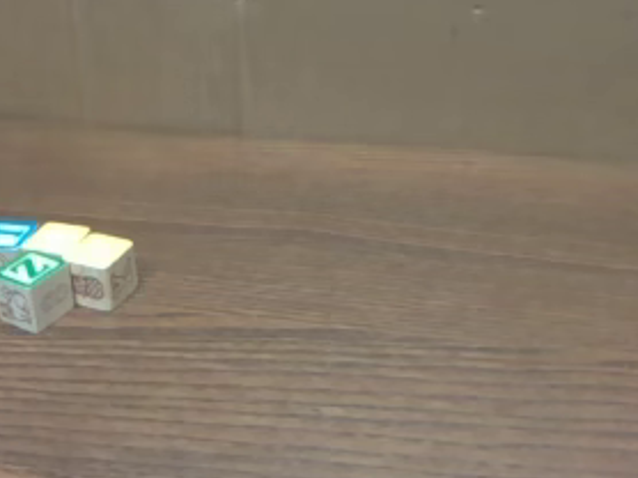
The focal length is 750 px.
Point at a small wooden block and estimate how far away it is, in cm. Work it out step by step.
Location: (33, 295)
Opposite edges: (26, 254), (39, 331)
Size in pixels = √((39 − 26)² + (331 − 254)²) = 78 px
True size ≈ 4.3 cm
Distance = focal length × true size ÷ size in pixels = 750 × 4.3 ÷ 78 = 41.3 cm
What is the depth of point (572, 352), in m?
0.391
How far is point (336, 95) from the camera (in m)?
0.619
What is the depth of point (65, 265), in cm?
41.1
